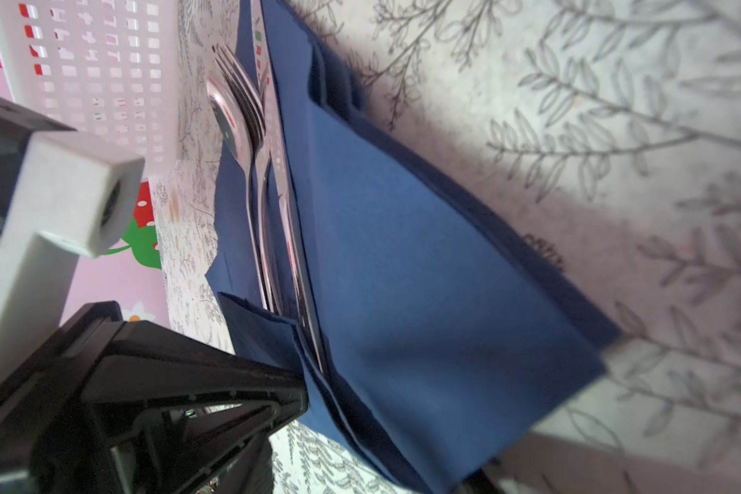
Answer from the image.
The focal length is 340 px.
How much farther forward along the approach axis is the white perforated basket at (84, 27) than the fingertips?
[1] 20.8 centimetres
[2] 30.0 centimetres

1

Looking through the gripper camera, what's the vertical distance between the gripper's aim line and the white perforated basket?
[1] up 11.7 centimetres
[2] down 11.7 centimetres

1

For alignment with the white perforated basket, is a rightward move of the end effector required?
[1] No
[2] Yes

1

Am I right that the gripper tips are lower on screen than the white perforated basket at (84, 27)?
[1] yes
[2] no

1

